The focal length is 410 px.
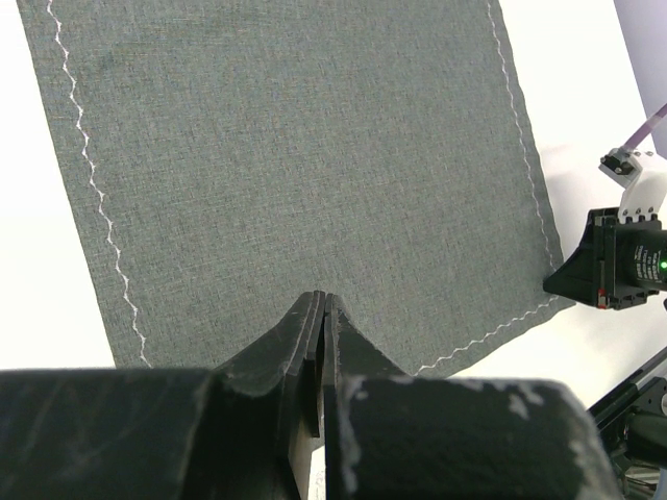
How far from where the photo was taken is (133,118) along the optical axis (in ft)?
1.032

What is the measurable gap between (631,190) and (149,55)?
438 millimetres

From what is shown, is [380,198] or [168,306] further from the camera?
[380,198]

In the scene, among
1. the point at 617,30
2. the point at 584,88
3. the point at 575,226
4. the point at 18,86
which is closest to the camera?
the point at 18,86

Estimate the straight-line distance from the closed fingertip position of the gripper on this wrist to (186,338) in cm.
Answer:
20.8

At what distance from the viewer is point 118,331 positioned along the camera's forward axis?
0.975 feet

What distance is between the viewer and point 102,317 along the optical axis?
0.965 feet

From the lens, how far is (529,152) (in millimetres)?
498

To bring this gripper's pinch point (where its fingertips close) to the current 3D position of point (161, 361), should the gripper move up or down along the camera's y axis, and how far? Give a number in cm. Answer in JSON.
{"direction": "down", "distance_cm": 6.6}

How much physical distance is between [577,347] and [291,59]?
18.54 inches

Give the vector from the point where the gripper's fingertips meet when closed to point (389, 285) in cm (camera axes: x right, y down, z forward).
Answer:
(5.4, 1.5, 24.8)

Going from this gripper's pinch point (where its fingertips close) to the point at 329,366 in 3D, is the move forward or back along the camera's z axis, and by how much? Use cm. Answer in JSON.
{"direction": "back", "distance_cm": 6.7}

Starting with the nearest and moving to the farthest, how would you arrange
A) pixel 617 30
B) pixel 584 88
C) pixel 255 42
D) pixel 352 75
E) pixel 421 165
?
pixel 255 42, pixel 352 75, pixel 421 165, pixel 584 88, pixel 617 30

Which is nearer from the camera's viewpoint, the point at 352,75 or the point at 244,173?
the point at 244,173

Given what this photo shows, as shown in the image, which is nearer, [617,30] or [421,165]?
[421,165]

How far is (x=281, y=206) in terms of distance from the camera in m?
0.359

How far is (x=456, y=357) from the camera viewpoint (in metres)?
0.424

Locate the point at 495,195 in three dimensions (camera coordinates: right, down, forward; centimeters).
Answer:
(18.1, -6.7, 46.7)

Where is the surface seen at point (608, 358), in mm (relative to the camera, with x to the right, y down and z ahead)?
(353, 137, 528)

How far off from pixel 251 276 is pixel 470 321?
0.239m

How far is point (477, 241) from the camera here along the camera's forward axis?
17.67 inches

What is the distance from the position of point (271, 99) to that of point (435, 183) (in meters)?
0.187

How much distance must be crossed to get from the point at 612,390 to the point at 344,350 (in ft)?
1.922

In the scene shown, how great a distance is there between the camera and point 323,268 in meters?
0.370

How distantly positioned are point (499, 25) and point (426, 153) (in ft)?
0.698

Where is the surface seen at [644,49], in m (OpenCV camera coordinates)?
(0.473, -0.316, 0.623)

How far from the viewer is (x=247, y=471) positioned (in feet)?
0.169
